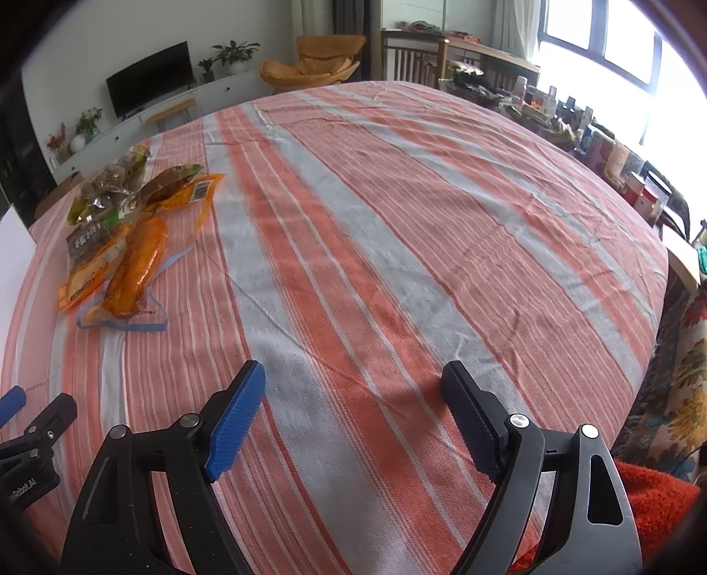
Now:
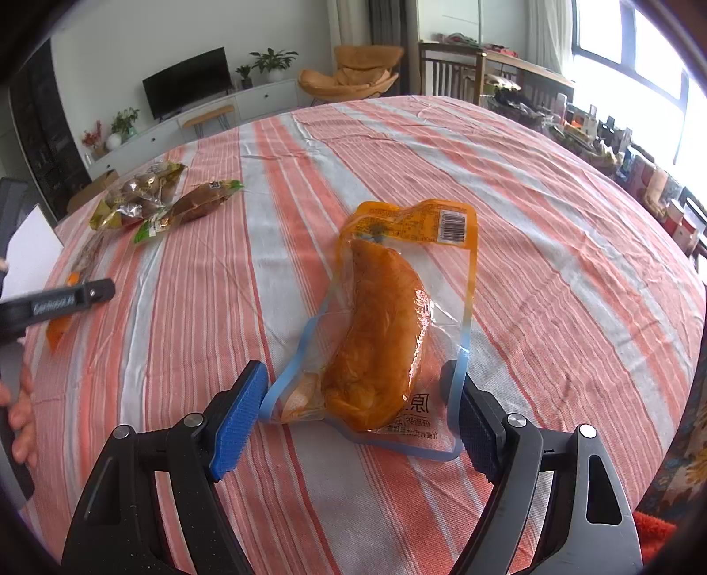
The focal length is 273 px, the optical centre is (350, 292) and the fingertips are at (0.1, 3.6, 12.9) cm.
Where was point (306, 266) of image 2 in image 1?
[267, 230]
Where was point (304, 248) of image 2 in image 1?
[264, 215]
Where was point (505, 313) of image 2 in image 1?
[449, 258]
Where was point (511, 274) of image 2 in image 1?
[455, 226]
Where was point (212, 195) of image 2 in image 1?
[176, 177]
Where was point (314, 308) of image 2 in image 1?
[275, 263]
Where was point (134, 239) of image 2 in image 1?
[106, 224]
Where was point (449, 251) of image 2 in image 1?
[395, 210]
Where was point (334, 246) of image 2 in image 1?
[292, 211]
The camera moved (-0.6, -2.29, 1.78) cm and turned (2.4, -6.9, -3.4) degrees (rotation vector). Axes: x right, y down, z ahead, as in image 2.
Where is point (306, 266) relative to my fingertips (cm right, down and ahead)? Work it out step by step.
Match in image 1: (267, 230)
Lens distortion: too large to triangulate
Depth ≈ 17.3 cm
Right of the camera = (x - centre x) * depth / focal length = (306 - 350) * 17.3 / 273 = -2.8 cm
Down from the camera = (y - centre y) * depth / focal length = (266 - 292) * 17.3 / 273 = -1.6 cm
Offset = (right, down, depth) - fingertips = (-2.8, -1.6, 17.3) - (0.1, 3.6, 12.9) = (-2.9, -5.2, 4.4) cm
Is that point where the fingertips would close? no
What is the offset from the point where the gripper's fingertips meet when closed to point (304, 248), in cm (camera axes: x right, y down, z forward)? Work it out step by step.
Match in image 1: (264, 215)
Lens distortion: too large to triangulate
Depth ≈ 18.5 cm
Right of the camera = (x - centre x) * depth / focal length = (304 - 350) * 18.5 / 273 = -3.1 cm
Down from the camera = (y - centre y) * depth / focal length = (248 - 292) * 18.5 / 273 = -3.0 cm
Offset = (right, down, depth) - fingertips = (-3.1, -3.0, 18.5) - (0.1, 3.6, 12.9) = (-3.2, -6.6, 5.6) cm
Is that point where the fingertips would close? no
